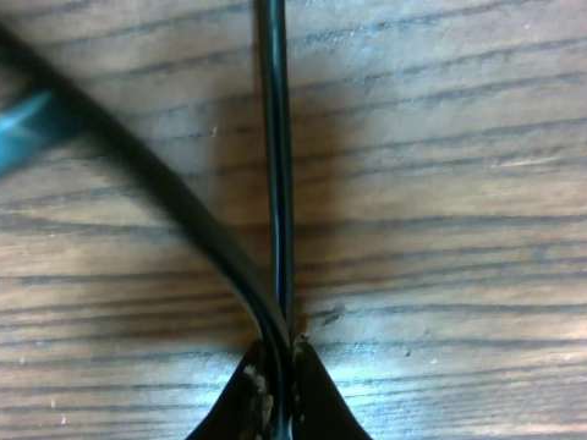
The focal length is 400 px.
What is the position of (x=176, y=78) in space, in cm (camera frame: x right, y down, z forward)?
(-2.3, -2.8, 7.9)

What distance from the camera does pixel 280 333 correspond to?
0.305 ft

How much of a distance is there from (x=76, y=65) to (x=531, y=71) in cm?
9.2

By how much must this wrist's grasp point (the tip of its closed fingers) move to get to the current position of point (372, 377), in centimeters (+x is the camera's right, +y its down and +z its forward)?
(2.2, 0.5, 0.4)

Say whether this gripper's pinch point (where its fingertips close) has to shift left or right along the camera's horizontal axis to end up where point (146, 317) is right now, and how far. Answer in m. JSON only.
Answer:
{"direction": "left", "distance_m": 0.032}

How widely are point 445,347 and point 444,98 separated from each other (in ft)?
0.19

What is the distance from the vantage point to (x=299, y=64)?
0.08 meters

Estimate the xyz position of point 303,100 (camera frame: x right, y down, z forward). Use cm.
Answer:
(0.2, -2.4, 8.1)

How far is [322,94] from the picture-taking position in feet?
0.27

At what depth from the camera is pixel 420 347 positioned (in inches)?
3.84

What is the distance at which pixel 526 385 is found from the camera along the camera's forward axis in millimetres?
101

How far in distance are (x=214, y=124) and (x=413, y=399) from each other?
0.273 feet

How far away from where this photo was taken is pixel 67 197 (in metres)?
0.09

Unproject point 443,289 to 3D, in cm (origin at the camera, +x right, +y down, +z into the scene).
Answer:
(3.5, 1.6, 9.3)

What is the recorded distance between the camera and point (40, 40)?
0.08 m

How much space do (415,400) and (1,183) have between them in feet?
0.36

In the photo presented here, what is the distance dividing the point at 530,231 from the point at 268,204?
6.0 centimetres

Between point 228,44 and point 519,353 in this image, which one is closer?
point 228,44

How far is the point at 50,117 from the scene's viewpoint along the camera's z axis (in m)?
0.08

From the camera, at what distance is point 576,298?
9.5 cm

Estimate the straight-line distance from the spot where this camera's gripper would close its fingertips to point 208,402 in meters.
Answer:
0.02

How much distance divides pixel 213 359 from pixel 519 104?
0.09m
